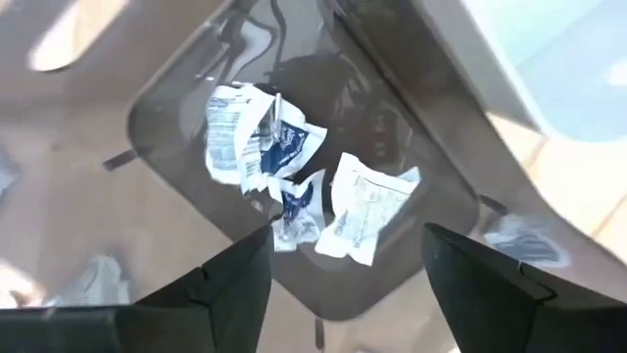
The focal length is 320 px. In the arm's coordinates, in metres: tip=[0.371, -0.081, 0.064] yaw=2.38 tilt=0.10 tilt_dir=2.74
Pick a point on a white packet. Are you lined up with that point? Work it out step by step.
White packet: pixel (370, 194)
Where the gripper would land: (330, 192)
Offset right in the image ≈ 0.018 m
Offset up in the image ≈ 0.000 m
Image right, in the arm's axes = (cos(yaw), sin(yaw)) = (cos(2.38), sin(2.38)) = (-0.724, 0.690)
Image up, in the arm's axes = (-sin(yaw), cos(yaw)) = (-0.690, -0.724)
Move = offset right * image right + offset up * image up = 0.018 * (-0.724, 0.690) + 0.000 * (-0.690, -0.724) = (-0.013, 0.012) m
New position = tip + move = (0.371, -0.081) + (-0.013, 0.012) = (0.358, -0.069) m
Distance to move = sqrt((-0.013)^2 + 0.012^2) = 0.018 m
Lined up (within 0.02 m)? 0.018 < 0.02, so yes
